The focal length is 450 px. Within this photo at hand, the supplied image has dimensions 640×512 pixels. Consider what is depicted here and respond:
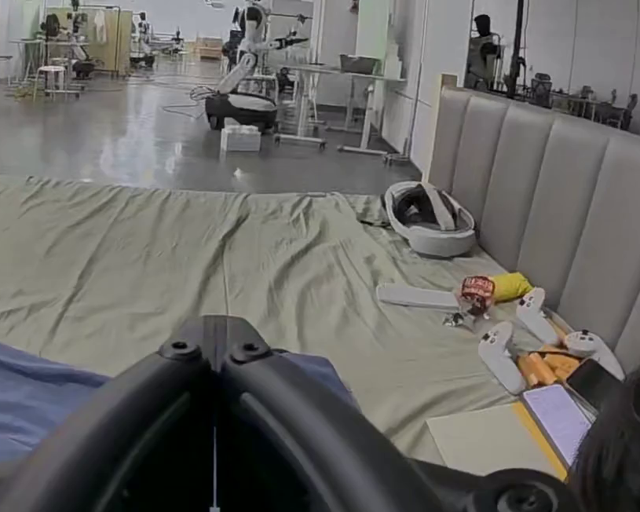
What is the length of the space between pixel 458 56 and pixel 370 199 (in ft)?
6.309

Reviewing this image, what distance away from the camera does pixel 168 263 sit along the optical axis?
0.806 meters

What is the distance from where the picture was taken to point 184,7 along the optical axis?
6.440m

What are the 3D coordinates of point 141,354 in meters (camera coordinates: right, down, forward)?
(-0.232, 0.143, 0.573)

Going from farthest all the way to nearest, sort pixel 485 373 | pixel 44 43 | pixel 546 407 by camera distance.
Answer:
pixel 44 43 > pixel 485 373 > pixel 546 407

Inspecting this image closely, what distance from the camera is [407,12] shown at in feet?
12.125

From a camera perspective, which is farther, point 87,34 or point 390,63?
point 87,34

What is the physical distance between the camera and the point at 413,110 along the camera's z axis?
366.5cm

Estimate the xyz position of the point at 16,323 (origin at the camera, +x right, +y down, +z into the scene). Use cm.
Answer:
(-42.5, 12.2, 54.6)

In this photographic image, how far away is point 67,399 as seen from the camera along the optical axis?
460mm

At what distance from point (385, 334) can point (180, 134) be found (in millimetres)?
3808

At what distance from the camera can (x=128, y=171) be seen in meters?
2.866

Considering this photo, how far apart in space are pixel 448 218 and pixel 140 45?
709.1cm

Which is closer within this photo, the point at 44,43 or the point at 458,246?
the point at 458,246

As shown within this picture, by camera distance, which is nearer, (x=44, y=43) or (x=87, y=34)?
(x=44, y=43)

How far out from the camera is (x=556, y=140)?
79.5 cm

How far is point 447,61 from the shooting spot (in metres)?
2.903

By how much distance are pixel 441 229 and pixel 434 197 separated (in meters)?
0.108

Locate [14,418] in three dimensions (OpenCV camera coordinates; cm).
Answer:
(-31.9, 20.5, 40.7)

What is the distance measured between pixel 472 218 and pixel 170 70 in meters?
6.750

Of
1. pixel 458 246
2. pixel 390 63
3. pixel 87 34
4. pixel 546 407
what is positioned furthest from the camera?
pixel 87 34

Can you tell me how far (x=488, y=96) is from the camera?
103.8 centimetres

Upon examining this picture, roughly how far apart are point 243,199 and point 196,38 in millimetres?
6794
